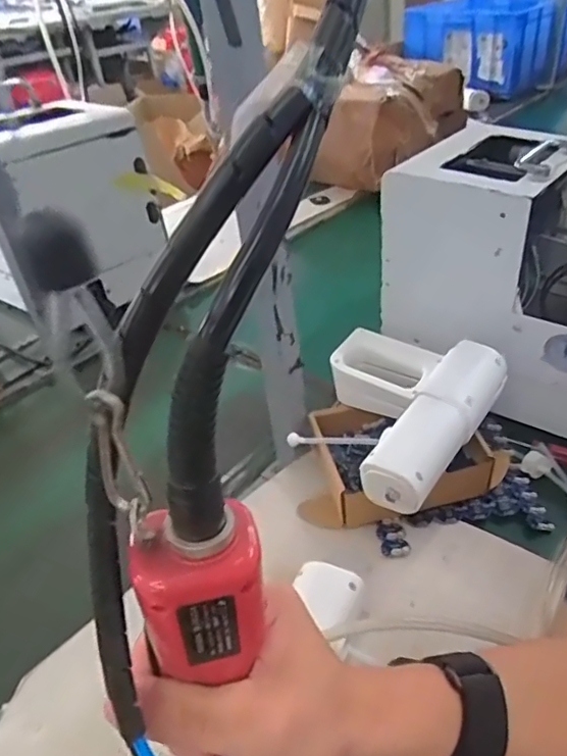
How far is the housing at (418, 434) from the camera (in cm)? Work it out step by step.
Edges: (407, 343), (407, 515)
Physical size ≈ 17.6 cm
Size in pixels = 515 - 343 = 172 px
Focal length ≈ 600 px
Depth = focal length * physical size / size in pixels = 600 * 17.6 / 172 = 61.4 cm
